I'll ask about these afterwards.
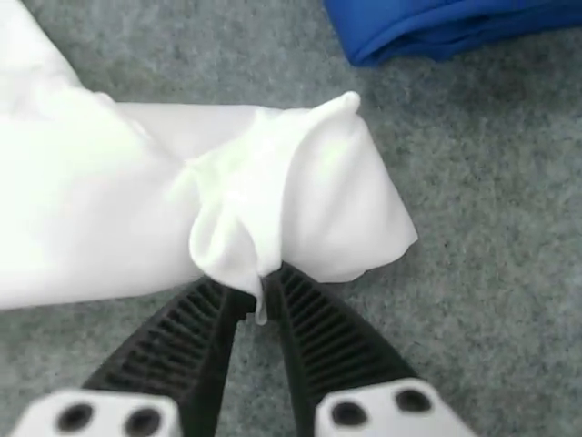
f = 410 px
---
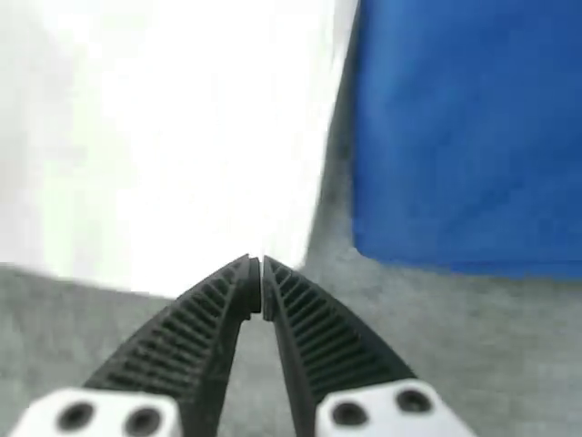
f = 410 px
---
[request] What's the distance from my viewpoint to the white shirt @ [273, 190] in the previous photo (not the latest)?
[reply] Approximately 12.1cm
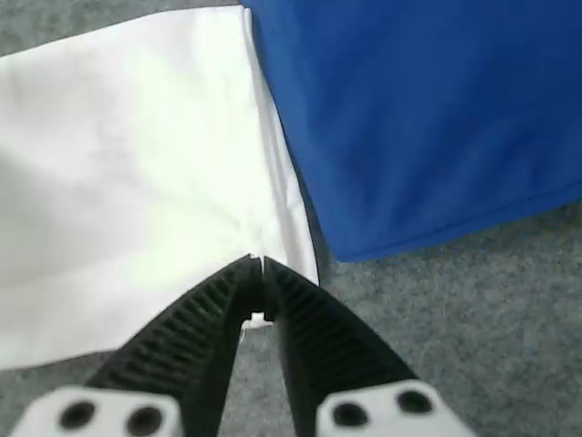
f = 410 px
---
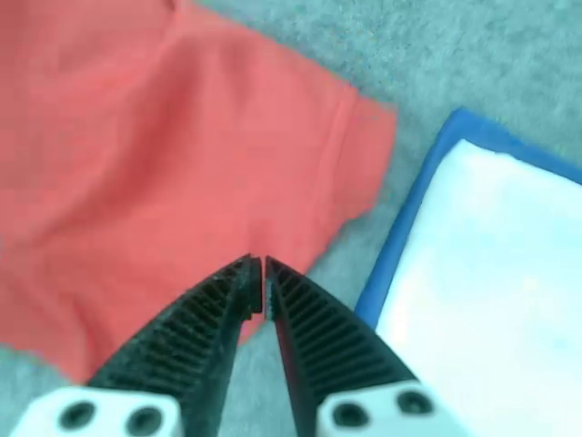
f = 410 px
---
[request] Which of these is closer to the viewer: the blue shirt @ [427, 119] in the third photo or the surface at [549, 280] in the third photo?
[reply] The blue shirt @ [427, 119] in the third photo
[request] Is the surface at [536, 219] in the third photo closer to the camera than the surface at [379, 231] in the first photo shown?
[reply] Nope
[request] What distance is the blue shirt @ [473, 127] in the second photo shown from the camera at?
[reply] Approximately 15.4cm
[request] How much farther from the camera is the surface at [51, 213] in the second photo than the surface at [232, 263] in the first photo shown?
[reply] 6.2cm
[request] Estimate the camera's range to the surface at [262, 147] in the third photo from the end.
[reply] Approximately 17.6cm
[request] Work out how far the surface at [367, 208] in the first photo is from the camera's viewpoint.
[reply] Approximately 12.4cm
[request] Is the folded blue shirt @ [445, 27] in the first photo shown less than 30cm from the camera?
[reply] Yep
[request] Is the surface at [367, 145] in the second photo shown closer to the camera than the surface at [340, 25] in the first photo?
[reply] Nope
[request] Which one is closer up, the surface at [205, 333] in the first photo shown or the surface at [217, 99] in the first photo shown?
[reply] The surface at [205, 333] in the first photo shown
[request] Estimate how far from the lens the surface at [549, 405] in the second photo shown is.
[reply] Approximately 21.3cm
